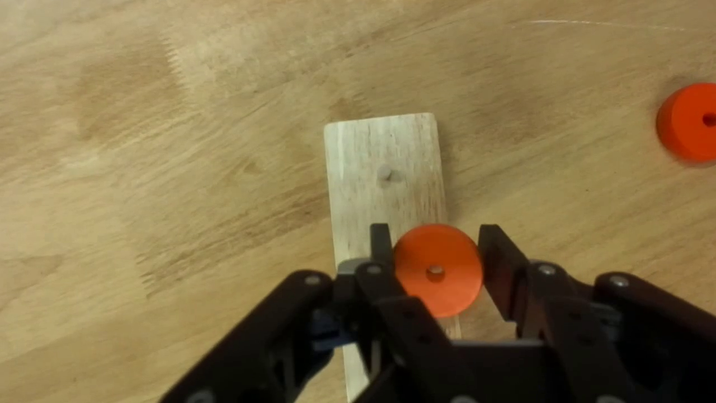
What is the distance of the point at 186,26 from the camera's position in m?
0.213

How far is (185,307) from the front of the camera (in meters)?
0.201

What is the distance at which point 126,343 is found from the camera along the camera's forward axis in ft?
0.658

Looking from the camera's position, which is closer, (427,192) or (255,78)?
(427,192)

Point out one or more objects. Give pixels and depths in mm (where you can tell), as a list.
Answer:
- wooden stand (414,145): 192 mm
- orange ring (438,252)

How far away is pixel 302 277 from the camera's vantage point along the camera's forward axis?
0.386 ft

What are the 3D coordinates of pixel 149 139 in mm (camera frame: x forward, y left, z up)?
(209, 107, 32)

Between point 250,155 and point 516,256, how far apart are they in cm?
13.5

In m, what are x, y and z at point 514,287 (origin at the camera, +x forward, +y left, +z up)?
(0.133, -0.050, -0.027)

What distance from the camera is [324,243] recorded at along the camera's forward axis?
203mm

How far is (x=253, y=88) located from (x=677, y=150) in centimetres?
21.0

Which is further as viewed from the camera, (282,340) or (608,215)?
(608,215)

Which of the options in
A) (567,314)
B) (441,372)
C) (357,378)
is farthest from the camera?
(357,378)

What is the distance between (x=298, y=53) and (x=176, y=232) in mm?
109

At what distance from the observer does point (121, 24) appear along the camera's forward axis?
214mm

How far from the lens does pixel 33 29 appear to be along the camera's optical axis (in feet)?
0.705

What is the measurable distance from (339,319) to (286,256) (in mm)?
91

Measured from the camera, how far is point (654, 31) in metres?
0.208
